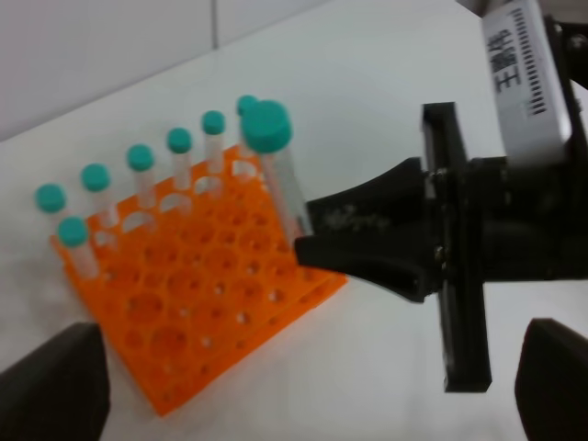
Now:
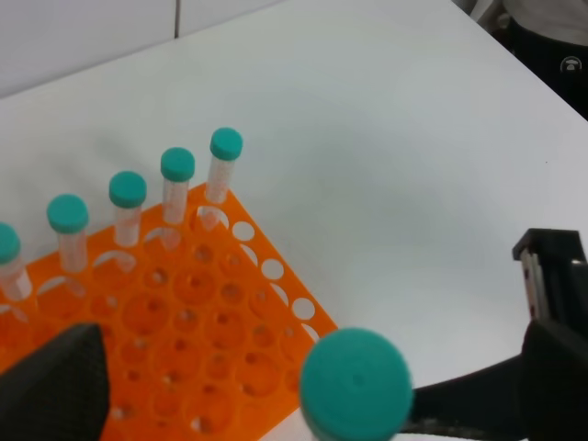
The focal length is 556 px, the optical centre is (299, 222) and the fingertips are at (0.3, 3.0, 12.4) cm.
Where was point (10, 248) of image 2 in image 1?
[102, 178]
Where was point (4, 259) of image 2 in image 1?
[98, 186]
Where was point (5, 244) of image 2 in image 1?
[98, 176]
